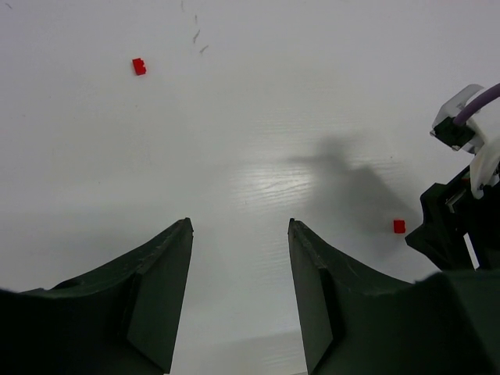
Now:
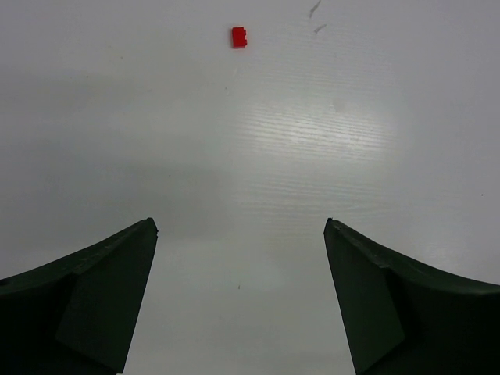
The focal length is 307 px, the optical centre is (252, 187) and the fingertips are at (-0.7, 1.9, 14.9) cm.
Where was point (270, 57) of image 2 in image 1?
[168, 76]
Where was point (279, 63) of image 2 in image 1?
[176, 80]
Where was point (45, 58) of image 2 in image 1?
out of view
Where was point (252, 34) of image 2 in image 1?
[149, 62]
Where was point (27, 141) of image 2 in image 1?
out of view
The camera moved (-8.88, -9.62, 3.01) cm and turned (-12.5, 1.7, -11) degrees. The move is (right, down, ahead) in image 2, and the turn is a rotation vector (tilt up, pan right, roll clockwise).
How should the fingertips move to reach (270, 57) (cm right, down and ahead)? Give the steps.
Match in image 1: (168, 76)
Lens distortion: small
Corrected for the turn = (168, 76) rotated by (12.5, -1.7, 11) degrees = (180, -26)
Parallax in x = 180 - 270 = -90 px
Pixels from centre = 180 - 252 = -72 px
Depth = (focal length × move right - pixels from centre × move ahead) / parallax = (307 × (-8.88) - (-72) × 3.01) / (-90) = (-2726.16 - (-216.72)) / (-90) = -2509.44 / (-90) = 27.9 cm
Right of the camera = (x - centre x) × depth / focal length = (270 - 252) × 27.9 / 307 = 1.6 cm
Down from the camera = (y - centre y) × depth / focal length = (57 - 187) × 27.9 / 307 = -11.8 cm
From the fingertips = (right, down, depth) - fingertips = (1.6, -11.8, 27.9) - (-0.7, 1.9, 14.9) = (2.3, -13.7, 13.0) cm
Would closing now pinch that exact spot? no
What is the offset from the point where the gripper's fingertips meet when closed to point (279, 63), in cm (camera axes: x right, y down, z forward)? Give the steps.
Match in image 1: (176, 80)
Lens distortion: small
Corrected for the turn = (176, 80) rotated by (12.5, -1.7, 11) degrees = (188, -19)
Parallax in x = 188 - 279 = -91 px
Pixels from centre = 188 - 252 = -64 px
Depth = (focal length × move right - pixels from centre × move ahead) / parallax = (307 × (-8.88) - (-64) × 3.01) / (-91) = (-2726.16 - (-192.64)) / (-91) = -2533.52 / (-91) = 27.8 cm
Right of the camera = (x - centre x) × depth / focal length = (279 - 252) × 27.8 / 307 = 2.4 cm
Down from the camera = (y - centre y) × depth / focal length = (63 - 187) × 27.8 / 307 = -11.2 cm
From the fingertips = (right, down, depth) - fingertips = (2.4, -11.2, 27.8) - (-0.7, 1.9, 14.9) = (3.1, -13.1, 12.9) cm
Would closing now pinch that exact spot? no
